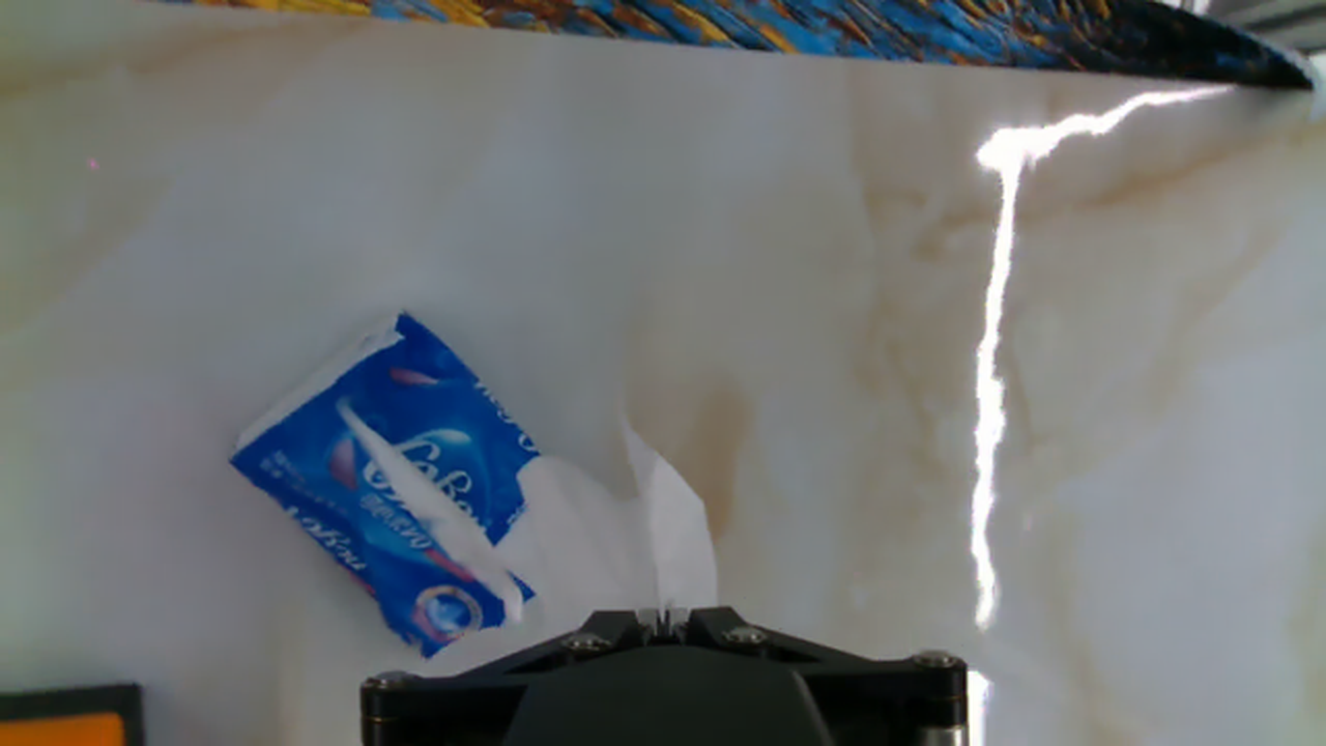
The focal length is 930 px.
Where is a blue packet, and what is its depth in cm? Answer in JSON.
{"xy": [398, 376], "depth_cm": 41.3}
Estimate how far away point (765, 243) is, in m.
0.487
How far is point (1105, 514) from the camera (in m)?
0.559
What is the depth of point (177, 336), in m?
0.423
